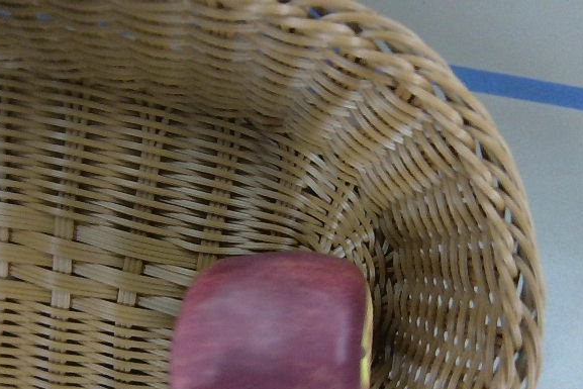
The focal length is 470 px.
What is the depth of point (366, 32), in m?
0.154
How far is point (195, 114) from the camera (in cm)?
21.4
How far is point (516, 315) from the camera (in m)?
0.168
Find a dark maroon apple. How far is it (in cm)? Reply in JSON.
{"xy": [272, 338], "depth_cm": 15.8}
